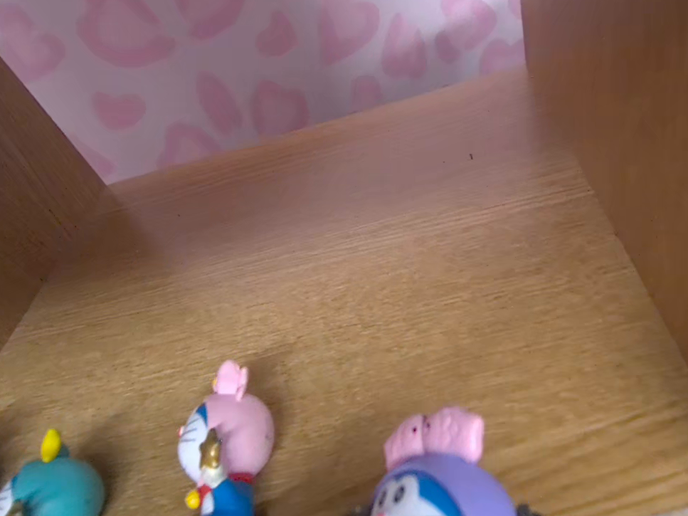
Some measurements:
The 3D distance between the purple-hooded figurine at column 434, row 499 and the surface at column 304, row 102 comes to 46 cm.
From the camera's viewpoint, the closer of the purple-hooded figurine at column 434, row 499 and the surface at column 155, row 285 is the purple-hooded figurine at column 434, row 499.
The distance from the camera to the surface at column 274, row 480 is 17 cm.
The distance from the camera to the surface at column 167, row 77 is 46 cm.
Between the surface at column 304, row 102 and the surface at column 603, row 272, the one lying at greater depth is the surface at column 304, row 102.
